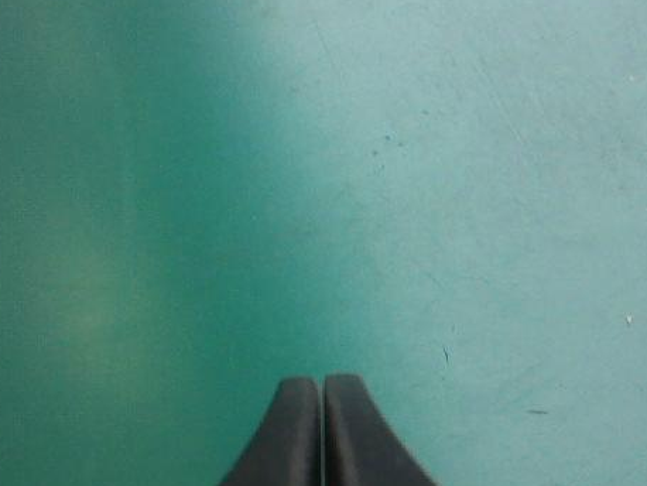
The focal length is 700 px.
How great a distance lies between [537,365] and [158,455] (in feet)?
0.64

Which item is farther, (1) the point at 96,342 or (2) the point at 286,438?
(1) the point at 96,342

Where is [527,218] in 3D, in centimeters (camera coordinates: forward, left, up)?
(38.2, -11.1, 1.3)

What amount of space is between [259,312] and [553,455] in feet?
0.53

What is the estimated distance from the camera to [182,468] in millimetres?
348

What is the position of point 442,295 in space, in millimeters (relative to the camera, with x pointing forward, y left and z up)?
(368, -63, -28)

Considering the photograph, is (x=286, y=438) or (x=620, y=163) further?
(x=620, y=163)

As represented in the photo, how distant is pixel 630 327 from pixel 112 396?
0.27 m

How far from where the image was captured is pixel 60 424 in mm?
371

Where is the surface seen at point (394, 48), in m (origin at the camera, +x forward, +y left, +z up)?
(0.457, -0.046, 0.127)

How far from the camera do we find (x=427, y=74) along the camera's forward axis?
442 mm

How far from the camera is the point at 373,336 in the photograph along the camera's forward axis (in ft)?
1.19

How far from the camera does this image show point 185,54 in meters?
0.49

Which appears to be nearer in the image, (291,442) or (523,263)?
(291,442)

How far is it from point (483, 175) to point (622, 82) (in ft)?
0.33

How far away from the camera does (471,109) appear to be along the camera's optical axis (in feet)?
1.39

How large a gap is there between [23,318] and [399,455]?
1.205ft

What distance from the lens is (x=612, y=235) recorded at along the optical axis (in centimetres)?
36.9

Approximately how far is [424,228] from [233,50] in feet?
0.64

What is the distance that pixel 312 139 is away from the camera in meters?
0.43

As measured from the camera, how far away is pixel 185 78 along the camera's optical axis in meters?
0.48
